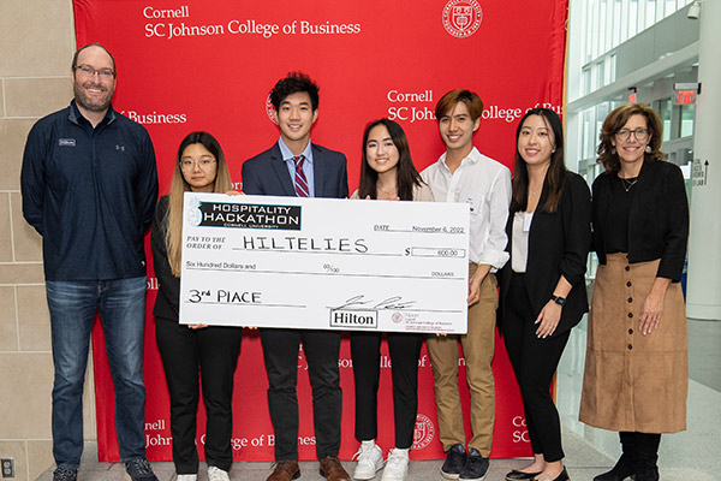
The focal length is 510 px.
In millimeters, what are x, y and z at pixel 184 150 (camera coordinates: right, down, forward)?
(-782, -398, 2246)

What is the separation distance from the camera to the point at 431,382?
2.75 m

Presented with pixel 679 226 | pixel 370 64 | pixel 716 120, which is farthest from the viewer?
pixel 716 120

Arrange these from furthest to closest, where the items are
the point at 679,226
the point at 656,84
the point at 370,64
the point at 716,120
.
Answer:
the point at 656,84 > the point at 716,120 > the point at 370,64 > the point at 679,226

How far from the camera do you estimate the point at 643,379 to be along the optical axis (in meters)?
2.22

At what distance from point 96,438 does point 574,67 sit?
508 inches

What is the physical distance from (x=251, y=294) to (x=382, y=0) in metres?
1.63

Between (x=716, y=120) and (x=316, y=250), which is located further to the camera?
(x=716, y=120)

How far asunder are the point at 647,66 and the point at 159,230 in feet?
29.5

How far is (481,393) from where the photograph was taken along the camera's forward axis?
2.41m

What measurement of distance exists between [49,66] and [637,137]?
295 centimetres

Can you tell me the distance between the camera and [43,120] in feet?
7.56

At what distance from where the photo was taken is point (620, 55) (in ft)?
34.4

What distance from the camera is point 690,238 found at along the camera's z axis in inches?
260

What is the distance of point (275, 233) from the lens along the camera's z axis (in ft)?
7.36

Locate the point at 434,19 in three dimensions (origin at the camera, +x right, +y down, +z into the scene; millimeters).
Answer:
(384, -1144, 2625)

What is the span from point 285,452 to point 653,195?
6.63 feet

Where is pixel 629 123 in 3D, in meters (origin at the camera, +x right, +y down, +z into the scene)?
(1.16, -0.51, 2.19)

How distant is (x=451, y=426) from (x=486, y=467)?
0.24m

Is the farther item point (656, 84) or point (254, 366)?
point (656, 84)

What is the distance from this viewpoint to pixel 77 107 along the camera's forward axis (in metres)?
2.30

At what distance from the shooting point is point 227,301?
2248mm

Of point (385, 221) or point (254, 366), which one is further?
point (254, 366)
